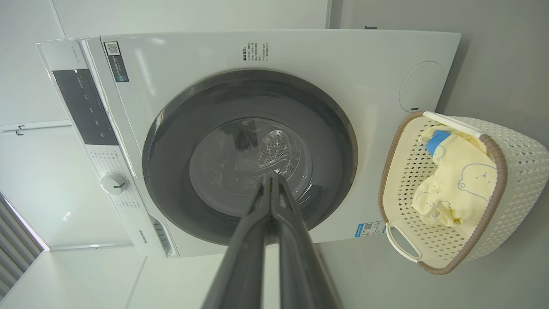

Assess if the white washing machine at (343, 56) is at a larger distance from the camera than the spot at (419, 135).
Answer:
No
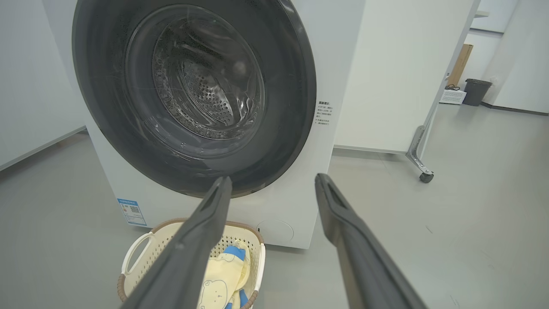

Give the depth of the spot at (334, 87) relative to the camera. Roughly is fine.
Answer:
Approximately 0.39 m
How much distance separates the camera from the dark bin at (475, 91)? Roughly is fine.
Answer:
Approximately 2.57 m
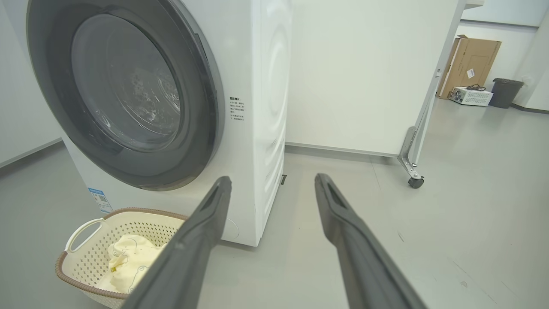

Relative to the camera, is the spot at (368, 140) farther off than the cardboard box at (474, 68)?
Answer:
No
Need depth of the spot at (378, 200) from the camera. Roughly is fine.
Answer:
Approximately 0.87 m
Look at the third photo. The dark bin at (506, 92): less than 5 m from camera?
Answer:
Yes
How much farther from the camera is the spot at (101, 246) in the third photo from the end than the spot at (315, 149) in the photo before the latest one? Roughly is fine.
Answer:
0.67 m
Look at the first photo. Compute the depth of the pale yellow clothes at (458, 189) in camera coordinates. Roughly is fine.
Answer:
Approximately 0.39 m
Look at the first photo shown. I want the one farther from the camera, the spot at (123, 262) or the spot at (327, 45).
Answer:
The spot at (123, 262)
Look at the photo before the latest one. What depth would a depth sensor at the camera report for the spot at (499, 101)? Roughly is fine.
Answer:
Approximately 2.54 m
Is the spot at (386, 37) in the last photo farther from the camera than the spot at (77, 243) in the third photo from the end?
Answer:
No
